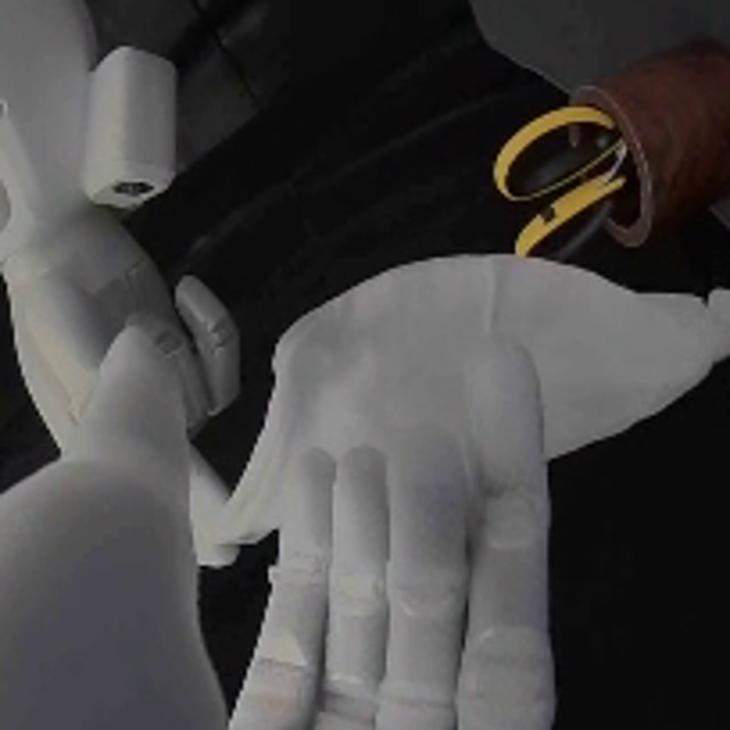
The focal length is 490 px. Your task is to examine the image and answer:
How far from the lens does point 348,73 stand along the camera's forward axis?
1041mm

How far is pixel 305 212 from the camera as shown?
102.3 cm

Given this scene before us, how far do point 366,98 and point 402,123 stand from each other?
0.116 meters

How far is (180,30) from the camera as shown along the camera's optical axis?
0.940 metres

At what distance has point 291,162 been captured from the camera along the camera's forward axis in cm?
109.7

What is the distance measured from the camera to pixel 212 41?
0.970 meters

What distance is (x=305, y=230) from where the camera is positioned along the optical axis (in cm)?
100.5

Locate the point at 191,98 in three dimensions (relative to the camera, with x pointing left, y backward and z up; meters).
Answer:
(0.335, -1.019, 0.488)

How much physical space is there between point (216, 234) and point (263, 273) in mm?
207

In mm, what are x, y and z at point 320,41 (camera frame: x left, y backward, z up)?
(53, -1004, 544)

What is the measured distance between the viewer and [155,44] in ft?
3.090

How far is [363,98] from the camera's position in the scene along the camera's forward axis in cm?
105.3
